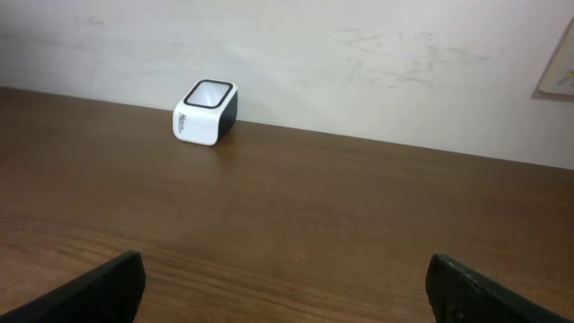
which one closer to camera, the surface at <454, 231> or the surface at <176, 96>?
=> The surface at <454, 231>.
how far away is the surface at <176, 96> from the surface at <44, 168>
[cm]
=> 30.0 centimetres.
Taking depth into account, what's the distance between the surface at <318, 126> and the surface at <454, 231>, in cm?
=> 33.7 centimetres.
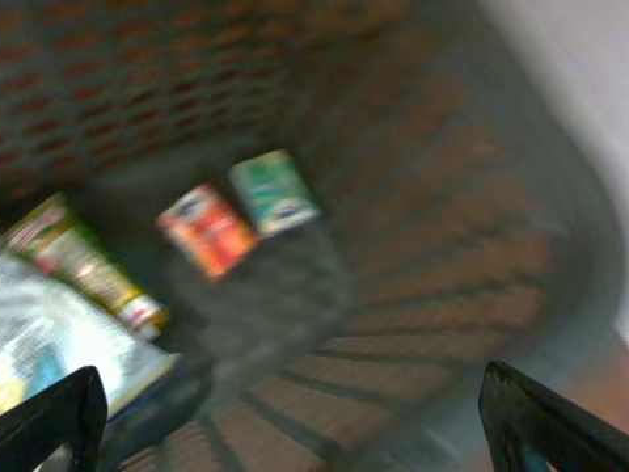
which one closer to camera, the surface at <392, 146> or the surface at <486, 311>?
=> The surface at <486, 311>.
how far away is the surface at <457, 275> from the surface at <515, 454>
[cm]
=> 22.6 centimetres.
Taking depth into account, what's the distance between the surface at <371, 321> and the surface at <19, 390>, in cm?
=> 28.2 centimetres.
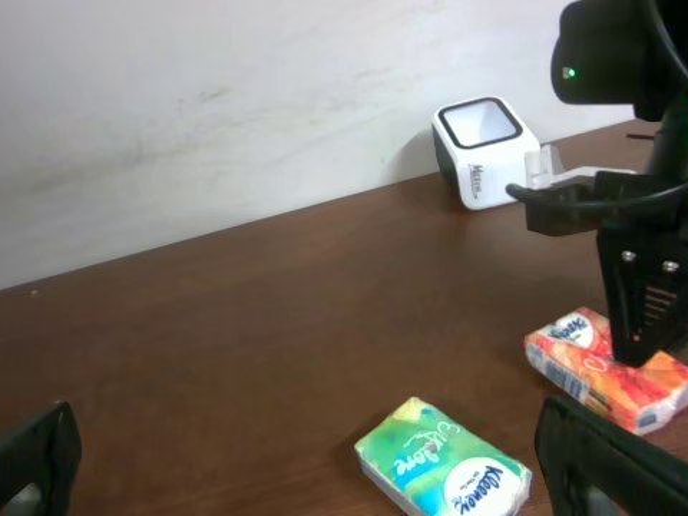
which one closer to camera, the surface at <29, 416> or the surface at <250, 264>?
=> The surface at <29, 416>.
how far away is the surface at <29, 416> from the surface at <16, 50>
[cm]
=> 40.9 centimetres.
Taking depth into account, what's the distance between the surface at <275, 356> and the surface at <562, 111>, in cm?
=> 50.3 centimetres.
